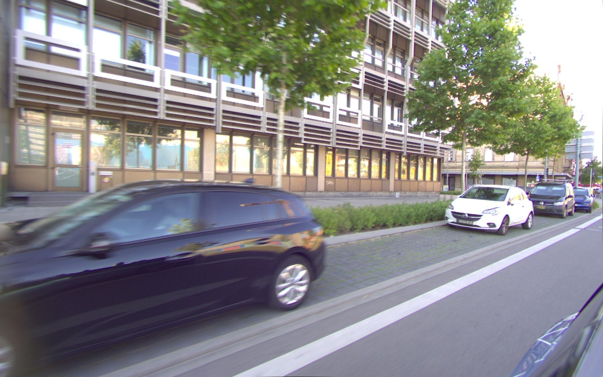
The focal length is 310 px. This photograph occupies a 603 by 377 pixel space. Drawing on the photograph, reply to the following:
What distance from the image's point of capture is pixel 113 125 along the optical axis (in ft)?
50.8

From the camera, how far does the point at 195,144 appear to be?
1674 centimetres

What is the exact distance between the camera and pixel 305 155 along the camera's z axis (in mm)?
19252

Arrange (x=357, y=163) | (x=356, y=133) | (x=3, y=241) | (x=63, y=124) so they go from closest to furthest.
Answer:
(x=3, y=241), (x=63, y=124), (x=356, y=133), (x=357, y=163)

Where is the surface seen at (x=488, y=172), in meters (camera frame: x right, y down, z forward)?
(30.29, -1.93, 49.31)

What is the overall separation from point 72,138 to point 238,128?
6747 mm

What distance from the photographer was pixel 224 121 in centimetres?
1588

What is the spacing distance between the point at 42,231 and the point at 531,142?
24.9 m

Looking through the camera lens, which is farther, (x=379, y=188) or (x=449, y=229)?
(x=379, y=188)

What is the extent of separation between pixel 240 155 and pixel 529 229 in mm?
12997

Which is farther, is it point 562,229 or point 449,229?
point 562,229

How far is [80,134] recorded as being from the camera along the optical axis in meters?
12.4

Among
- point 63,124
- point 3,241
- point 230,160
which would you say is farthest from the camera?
point 230,160

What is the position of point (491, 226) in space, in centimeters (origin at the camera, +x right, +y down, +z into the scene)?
(570, 117, 918)

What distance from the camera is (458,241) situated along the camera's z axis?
7.87 m

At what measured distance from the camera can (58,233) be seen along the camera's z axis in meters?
2.43

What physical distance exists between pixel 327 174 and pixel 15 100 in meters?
17.2

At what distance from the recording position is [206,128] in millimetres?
15348

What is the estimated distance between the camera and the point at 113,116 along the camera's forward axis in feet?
43.0

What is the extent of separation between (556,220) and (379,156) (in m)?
12.0

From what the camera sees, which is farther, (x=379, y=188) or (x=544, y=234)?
(x=379, y=188)

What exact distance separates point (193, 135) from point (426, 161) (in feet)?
65.8

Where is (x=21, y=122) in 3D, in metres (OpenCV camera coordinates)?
(-10.03, -2.20, 11.33)
